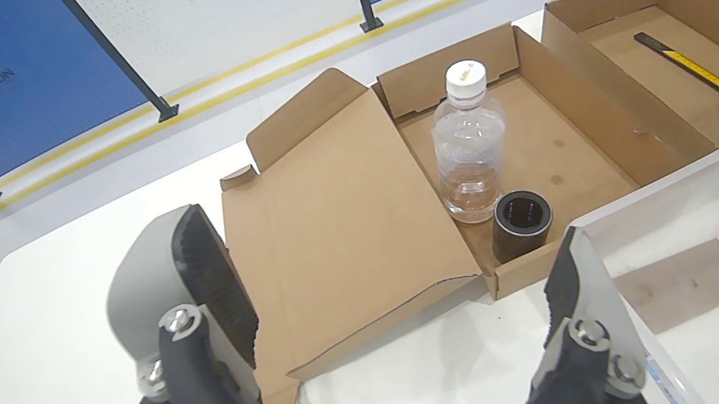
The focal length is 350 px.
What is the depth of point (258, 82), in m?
2.191
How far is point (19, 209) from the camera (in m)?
2.137
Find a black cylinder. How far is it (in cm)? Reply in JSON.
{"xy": [521, 215], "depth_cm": 33.8}
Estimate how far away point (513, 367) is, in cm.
31.3
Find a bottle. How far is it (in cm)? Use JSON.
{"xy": [468, 131], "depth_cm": 29.6}
